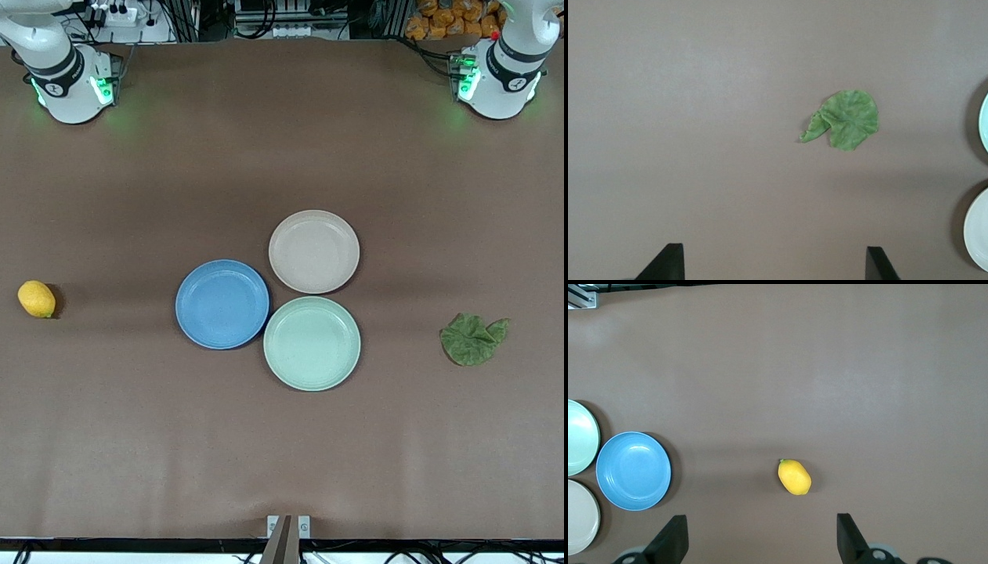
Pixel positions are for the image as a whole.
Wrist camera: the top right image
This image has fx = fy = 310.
<question>the lettuce seen at (x=847, y=119) less than 58 centimeters from the end effector fingertips
Answer yes or no.</question>
<answer>yes</answer>
